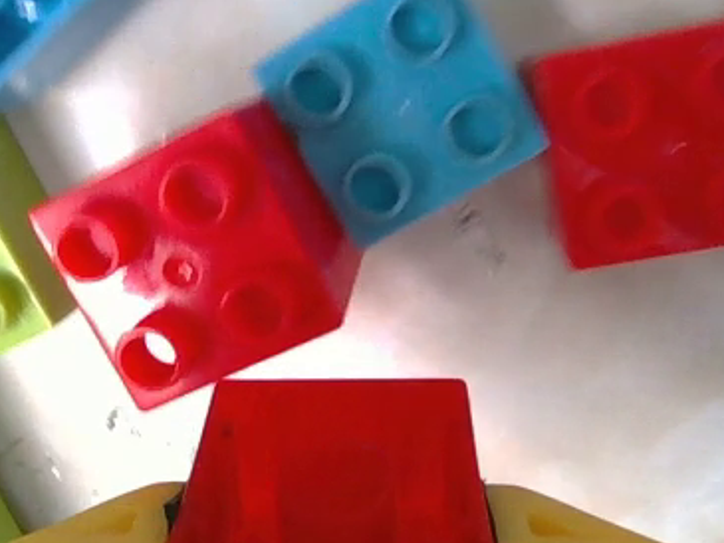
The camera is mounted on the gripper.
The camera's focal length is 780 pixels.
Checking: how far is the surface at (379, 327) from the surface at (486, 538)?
A string stretched from the surface at (379, 327) to the surface at (486, 538) would measure 6.7 cm.
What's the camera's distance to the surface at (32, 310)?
The distance from the camera to the surface at (32, 310) is 12.4 cm.
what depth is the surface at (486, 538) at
The depth of the surface at (486, 538) is 7.6 cm.
